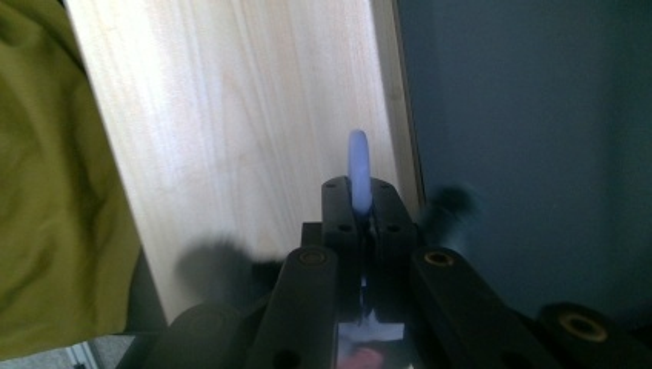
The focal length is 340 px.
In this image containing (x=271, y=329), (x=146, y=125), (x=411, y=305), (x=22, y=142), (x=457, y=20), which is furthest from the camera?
(x=22, y=142)

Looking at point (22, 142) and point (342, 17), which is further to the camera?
point (22, 142)

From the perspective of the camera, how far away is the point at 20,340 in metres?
0.30

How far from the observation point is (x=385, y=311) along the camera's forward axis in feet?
0.26

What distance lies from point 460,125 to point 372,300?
107 millimetres

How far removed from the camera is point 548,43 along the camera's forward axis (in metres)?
0.14

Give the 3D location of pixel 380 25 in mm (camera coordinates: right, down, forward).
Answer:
(25, -72, 150)

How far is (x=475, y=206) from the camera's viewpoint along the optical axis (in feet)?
0.54

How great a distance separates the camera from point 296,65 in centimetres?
15.9

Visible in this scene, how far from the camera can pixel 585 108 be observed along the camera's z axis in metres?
0.15

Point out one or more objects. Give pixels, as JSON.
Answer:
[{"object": "ring", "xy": [359, 162]}]

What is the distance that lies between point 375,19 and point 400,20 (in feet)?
0.04

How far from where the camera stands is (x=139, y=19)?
160mm

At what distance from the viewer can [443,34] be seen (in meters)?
0.15

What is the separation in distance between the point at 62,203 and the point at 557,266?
0.30m

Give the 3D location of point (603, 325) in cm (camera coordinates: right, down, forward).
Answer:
(4.7, 2.4, 5.6)

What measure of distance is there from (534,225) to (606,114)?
58 millimetres
